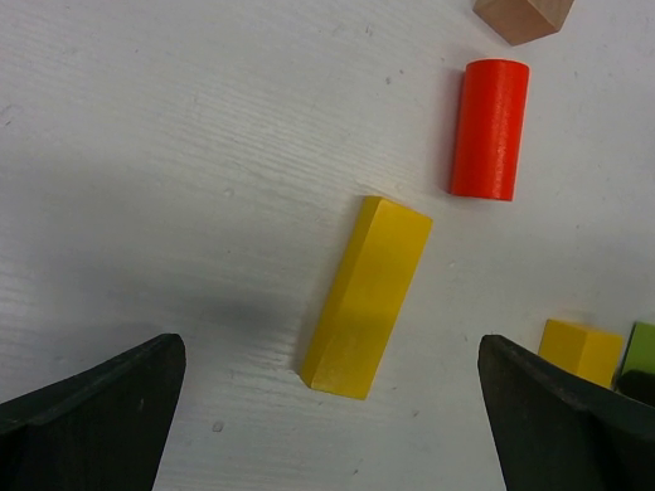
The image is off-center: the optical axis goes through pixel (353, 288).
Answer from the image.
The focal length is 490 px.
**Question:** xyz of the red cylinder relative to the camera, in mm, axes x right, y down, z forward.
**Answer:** (52, -76, 181)

